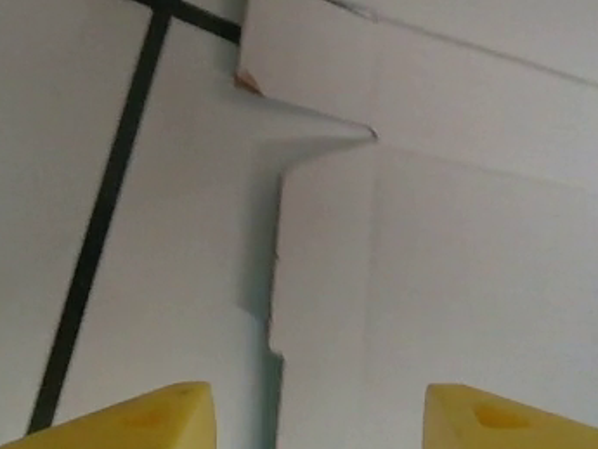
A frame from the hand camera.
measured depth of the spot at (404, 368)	6.0 inches
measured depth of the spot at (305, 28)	5.6 inches
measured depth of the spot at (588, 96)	7.2 inches
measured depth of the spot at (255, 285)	5.4 inches
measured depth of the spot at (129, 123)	4.9 inches
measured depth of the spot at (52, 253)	4.7 inches
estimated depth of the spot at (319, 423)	5.6 inches
